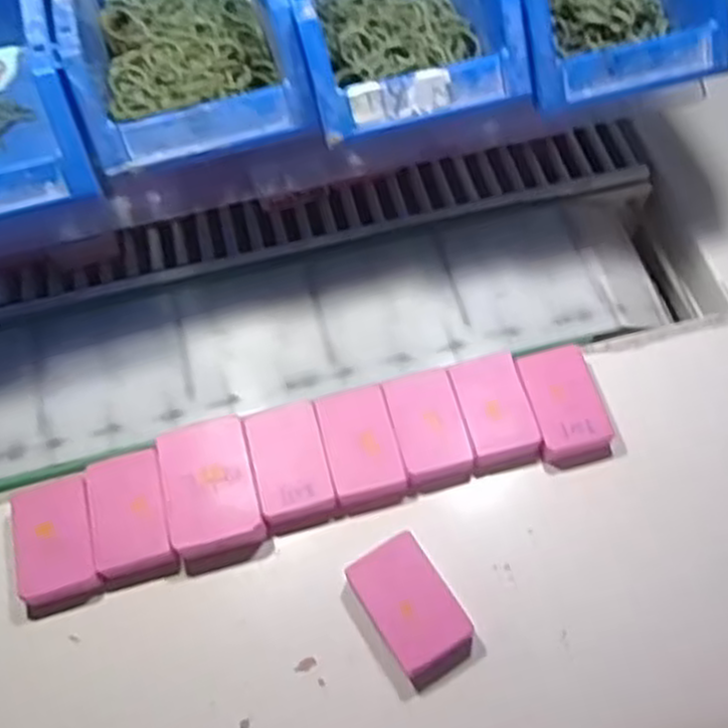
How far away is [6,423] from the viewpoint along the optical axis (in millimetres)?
516

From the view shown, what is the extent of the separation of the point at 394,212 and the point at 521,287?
4.62 inches

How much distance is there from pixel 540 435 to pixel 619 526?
7.2 cm

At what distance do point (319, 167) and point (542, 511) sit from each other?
0.248 m

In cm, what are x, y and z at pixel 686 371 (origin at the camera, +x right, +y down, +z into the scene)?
(21.4, 0.5, 50.6)

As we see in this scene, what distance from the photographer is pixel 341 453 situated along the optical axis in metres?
0.477

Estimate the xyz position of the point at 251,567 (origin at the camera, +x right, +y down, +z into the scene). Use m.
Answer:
(-0.066, 0.122, 0.466)

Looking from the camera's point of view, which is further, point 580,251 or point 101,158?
point 580,251

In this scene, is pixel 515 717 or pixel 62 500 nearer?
pixel 515 717

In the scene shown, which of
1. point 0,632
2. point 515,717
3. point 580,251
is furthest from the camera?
point 580,251

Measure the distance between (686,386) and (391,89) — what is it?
10.38 inches

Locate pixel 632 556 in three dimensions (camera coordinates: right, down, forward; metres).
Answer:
(0.159, 0.114, 0.447)

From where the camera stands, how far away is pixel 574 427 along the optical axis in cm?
47.4

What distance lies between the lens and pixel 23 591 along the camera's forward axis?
45.4 cm

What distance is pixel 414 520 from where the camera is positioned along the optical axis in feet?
1.547

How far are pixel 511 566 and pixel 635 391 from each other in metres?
0.144

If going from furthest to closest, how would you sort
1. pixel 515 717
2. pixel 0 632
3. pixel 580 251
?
pixel 580 251
pixel 0 632
pixel 515 717

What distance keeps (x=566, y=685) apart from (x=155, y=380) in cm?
31.7

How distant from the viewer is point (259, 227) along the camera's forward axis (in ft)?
1.944

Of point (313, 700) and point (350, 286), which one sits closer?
point (313, 700)

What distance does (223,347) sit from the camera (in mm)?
538

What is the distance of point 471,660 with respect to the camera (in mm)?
429

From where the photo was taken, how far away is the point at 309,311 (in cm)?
54.4
